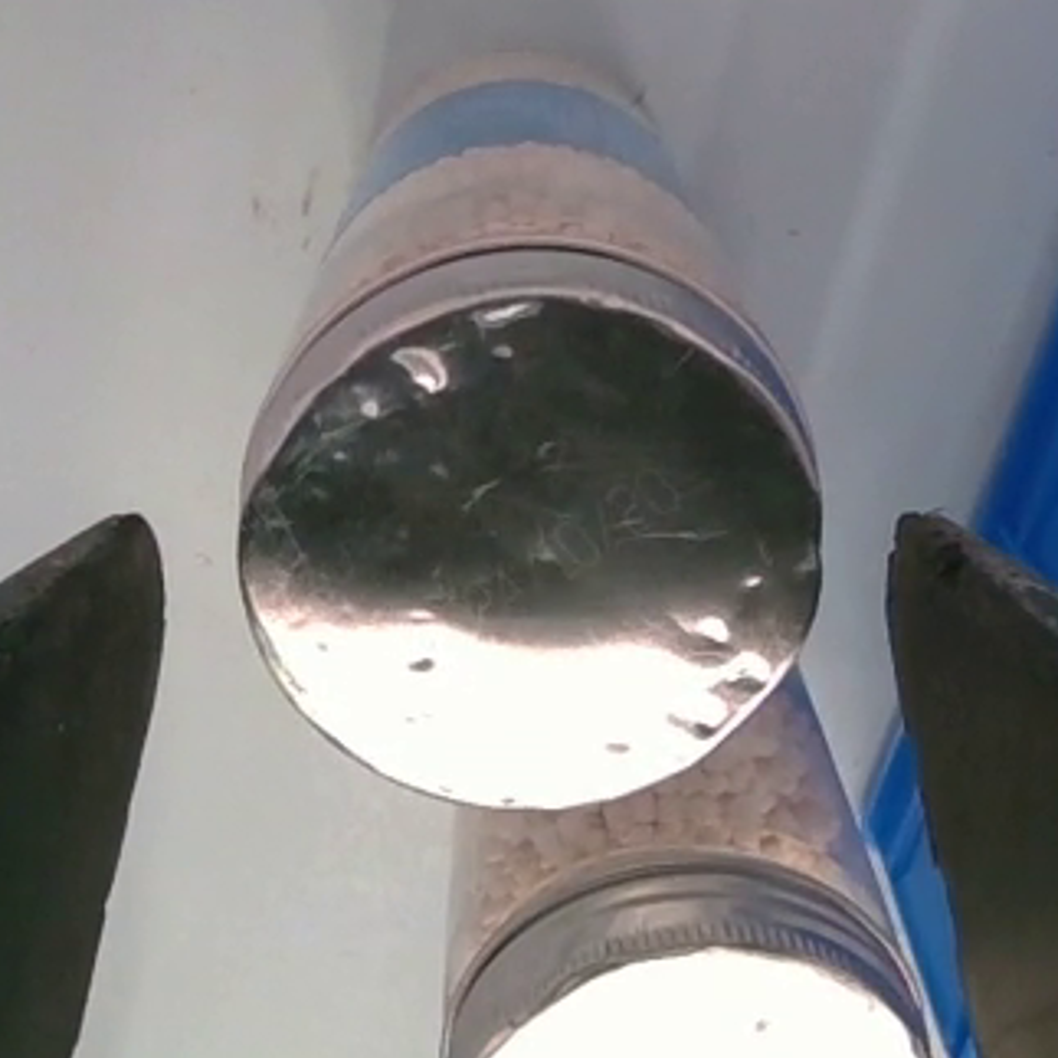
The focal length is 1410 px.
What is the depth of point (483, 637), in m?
0.137
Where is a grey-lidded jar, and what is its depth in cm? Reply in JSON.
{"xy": [525, 470], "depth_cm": 13.1}
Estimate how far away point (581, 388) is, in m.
0.129
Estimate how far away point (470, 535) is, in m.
0.133
